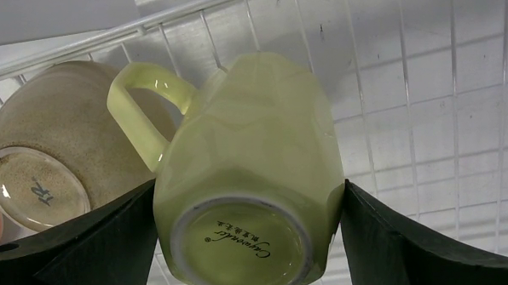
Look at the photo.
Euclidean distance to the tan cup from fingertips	9.9 cm
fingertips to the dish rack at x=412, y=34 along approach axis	12.0 cm
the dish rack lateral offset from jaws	right 10.4 cm
